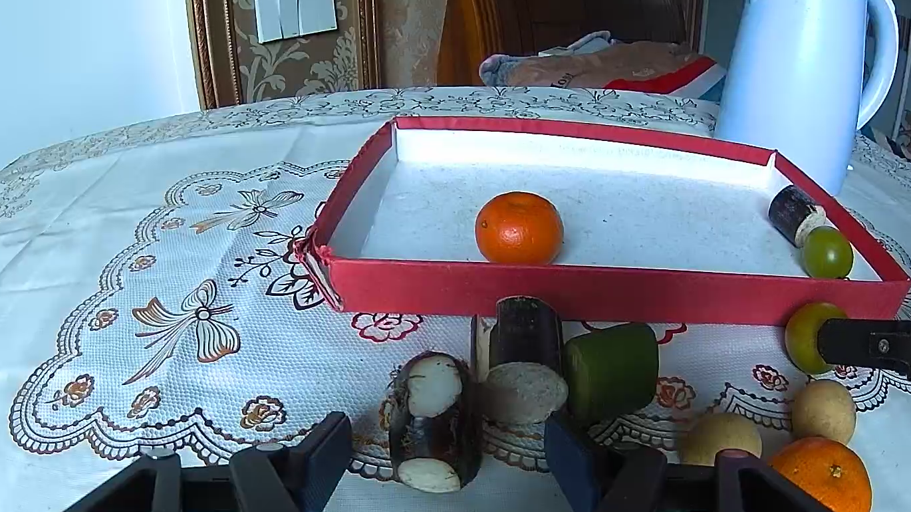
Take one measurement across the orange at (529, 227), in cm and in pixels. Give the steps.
True size ≈ 4.2 cm
Edges: (475, 226), (562, 229)
Size in the image = √((562 - 475)² + (229 - 226)²) = 87 px
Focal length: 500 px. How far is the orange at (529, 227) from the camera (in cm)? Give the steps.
Depth = focal length · true size / size in the image = 500 · 4.2 / 87 = 24.1 cm
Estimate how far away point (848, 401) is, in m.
0.14
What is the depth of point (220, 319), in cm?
21.5
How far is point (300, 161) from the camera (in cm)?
37.7
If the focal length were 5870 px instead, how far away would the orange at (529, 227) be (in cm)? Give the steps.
Depth = focal length · true size / size in the image = 5870 · 4.2 / 87 = 283.4 cm
